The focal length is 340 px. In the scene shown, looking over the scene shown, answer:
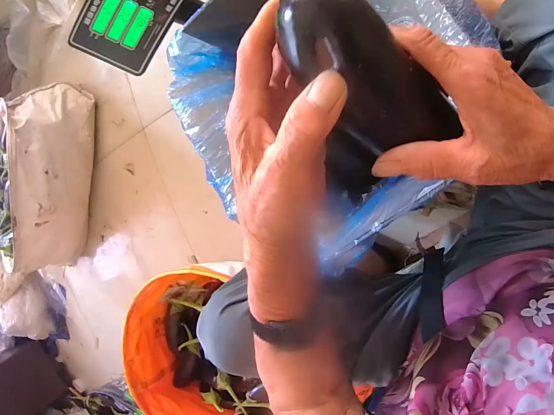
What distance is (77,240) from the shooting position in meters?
1.005

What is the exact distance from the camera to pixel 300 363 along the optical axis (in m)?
0.269

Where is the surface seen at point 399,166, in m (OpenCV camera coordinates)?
(0.069, -0.023, 0.179)

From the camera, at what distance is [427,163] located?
17.2 cm

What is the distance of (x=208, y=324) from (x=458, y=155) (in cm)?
31.2

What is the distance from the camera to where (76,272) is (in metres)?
1.215

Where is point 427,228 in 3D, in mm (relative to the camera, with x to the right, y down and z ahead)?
(312, 47, 646)

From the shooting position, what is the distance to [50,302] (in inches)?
53.26

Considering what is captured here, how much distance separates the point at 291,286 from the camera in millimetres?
236

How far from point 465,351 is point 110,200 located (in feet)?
3.400

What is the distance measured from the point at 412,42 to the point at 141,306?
30.80 inches

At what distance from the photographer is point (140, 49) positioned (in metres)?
0.465

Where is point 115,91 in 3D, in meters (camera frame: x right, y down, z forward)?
(-0.509, -0.344, 0.906)

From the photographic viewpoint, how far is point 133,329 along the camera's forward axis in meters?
0.759

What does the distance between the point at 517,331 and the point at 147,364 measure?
889 millimetres

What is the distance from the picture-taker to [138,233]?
3.241ft
